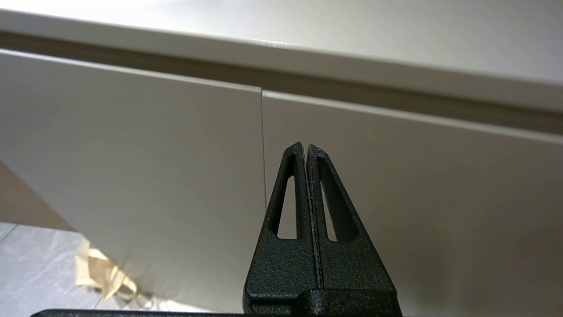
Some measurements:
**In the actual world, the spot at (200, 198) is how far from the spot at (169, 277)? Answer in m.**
0.496

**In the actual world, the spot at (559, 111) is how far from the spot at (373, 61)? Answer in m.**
0.154

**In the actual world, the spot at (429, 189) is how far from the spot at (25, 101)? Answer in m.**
0.496

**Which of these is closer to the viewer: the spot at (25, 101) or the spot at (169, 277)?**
spot at (25, 101)

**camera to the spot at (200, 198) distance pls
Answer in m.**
0.440

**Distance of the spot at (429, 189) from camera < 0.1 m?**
No.

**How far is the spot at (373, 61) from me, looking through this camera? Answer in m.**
0.230

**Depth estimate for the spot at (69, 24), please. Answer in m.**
0.265

